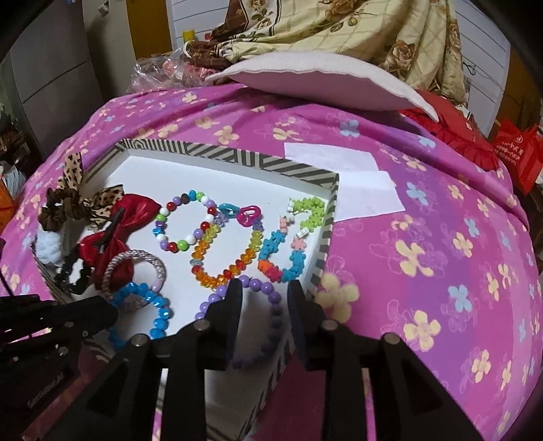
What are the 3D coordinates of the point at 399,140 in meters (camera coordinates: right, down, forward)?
(0.232, -0.154, 0.267)

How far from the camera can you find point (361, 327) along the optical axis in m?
0.14

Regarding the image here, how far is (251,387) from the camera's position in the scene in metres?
0.12

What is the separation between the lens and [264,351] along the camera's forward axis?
0.13m

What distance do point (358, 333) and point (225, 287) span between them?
11.0 cm

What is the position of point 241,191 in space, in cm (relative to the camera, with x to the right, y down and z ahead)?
(-2.2, -4.4, 22.0)

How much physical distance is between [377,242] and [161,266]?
0.20 meters

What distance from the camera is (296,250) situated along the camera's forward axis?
0.565 ft

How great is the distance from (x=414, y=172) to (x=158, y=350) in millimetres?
362

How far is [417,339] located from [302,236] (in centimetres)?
14.5

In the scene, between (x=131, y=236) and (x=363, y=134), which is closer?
(x=131, y=236)

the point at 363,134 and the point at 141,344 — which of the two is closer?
the point at 141,344

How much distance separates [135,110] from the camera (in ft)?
1.51

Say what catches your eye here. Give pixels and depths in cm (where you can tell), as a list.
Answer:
- pillow [322, 81]: 27.5 cm
- purple bead bracelet [267, 291]

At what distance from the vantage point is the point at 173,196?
221mm

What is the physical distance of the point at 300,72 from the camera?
0.870 ft

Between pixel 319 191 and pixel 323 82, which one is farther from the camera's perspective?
pixel 323 82

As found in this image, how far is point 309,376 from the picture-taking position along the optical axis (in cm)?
11.9
